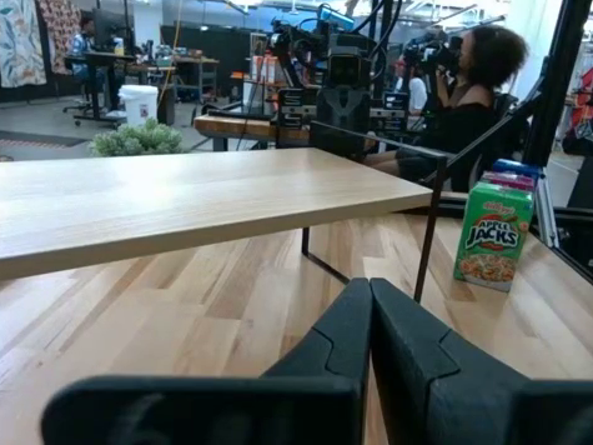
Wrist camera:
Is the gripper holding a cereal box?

No, it isn't.

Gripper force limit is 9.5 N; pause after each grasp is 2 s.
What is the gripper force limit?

The gripper force limit is 9.5 N.

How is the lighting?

Bright indoor lighting

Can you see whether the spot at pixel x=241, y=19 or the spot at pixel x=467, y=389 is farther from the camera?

The spot at pixel x=241, y=19.

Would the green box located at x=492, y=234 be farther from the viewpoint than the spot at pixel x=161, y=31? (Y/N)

N.

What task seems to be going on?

Possibly picking up small cereal boxes

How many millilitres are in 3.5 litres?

There are 3500 millilitres in 3.5 litres.

